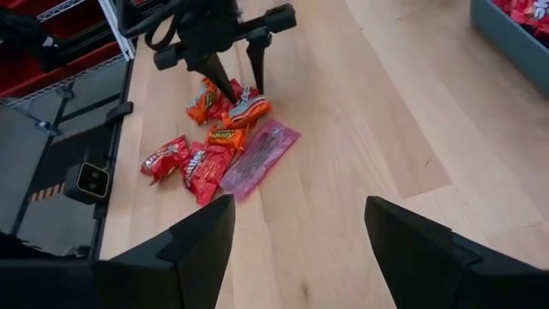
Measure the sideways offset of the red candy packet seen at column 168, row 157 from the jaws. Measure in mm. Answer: Left 156 millimeters.
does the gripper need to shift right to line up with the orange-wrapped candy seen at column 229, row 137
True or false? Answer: False.
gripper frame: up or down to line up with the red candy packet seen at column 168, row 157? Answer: Down.
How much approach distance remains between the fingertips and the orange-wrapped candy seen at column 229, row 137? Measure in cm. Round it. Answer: ~25 centimeters.
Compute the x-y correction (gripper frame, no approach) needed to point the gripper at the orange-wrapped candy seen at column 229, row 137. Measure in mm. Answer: Left 72 millimeters and down 47 millimeters.
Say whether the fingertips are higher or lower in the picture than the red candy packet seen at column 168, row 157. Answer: Lower.
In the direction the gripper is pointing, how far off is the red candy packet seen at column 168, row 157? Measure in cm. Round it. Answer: ~25 centimeters.
